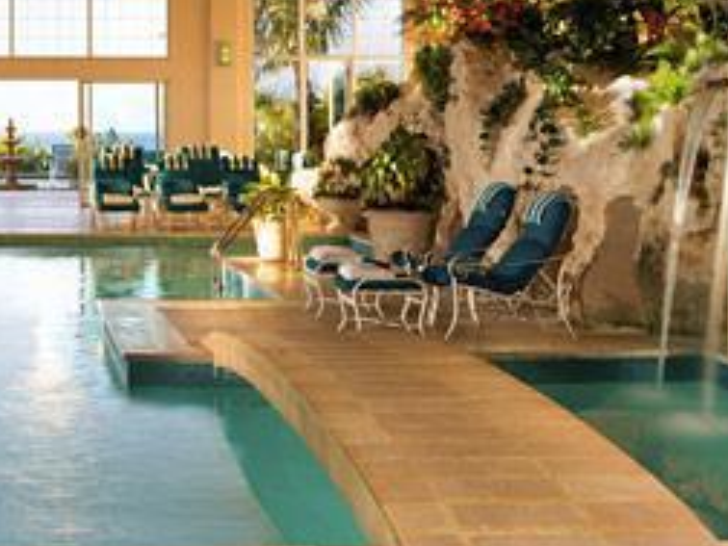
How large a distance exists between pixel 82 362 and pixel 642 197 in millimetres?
3030

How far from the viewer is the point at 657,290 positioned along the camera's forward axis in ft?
35.0

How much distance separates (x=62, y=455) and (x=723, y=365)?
3385 millimetres

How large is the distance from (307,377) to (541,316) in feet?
12.6

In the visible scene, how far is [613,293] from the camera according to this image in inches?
436

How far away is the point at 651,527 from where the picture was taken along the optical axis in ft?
17.9

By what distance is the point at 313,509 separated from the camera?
23.0ft

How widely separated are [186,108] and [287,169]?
6.32 metres

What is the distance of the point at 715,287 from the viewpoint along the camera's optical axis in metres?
9.83

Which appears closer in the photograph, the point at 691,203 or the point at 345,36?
the point at 691,203

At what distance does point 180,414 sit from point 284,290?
13.6 feet

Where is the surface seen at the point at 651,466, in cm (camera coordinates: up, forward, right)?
(-73, 778, 106)

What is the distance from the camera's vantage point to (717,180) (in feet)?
33.7

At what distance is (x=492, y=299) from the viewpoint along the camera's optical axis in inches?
486

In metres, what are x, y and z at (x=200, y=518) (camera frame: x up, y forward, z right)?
(-0.83, 6.81, -0.55)

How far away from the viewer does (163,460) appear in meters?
7.85

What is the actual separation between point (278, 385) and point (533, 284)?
3.48 metres

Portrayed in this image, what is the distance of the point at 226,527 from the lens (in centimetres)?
669

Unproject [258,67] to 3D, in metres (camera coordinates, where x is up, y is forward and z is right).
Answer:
(2.84, 28.23, -1.48)
